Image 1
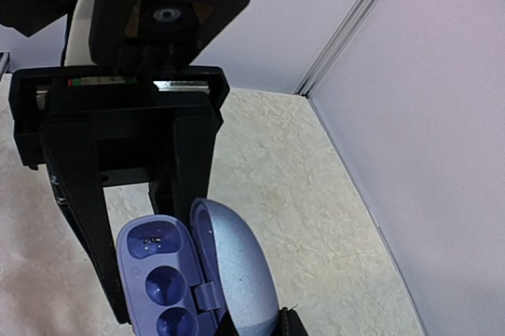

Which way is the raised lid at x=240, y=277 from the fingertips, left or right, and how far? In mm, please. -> 5 millimeters left
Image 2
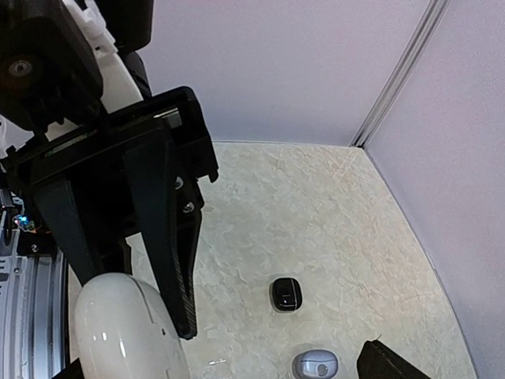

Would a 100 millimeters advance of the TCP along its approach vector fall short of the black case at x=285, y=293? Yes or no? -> yes
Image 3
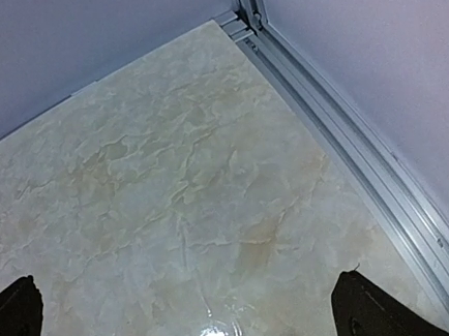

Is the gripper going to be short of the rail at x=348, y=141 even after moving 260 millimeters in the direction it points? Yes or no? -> no
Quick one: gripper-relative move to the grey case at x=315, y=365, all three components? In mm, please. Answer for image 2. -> 116 millimeters right, 264 millimeters down, 183 millimeters forward
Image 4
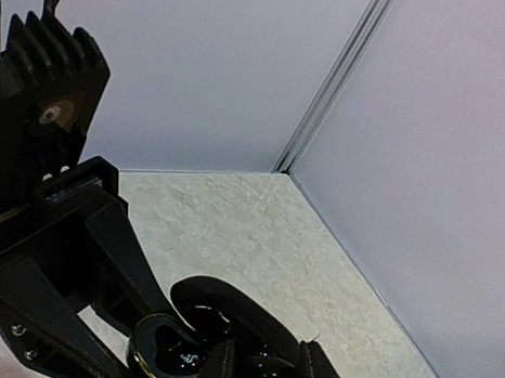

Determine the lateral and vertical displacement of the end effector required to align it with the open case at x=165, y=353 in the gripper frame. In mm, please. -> 32 millimeters left, 11 millimeters down
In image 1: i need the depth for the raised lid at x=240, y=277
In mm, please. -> 86 millimeters
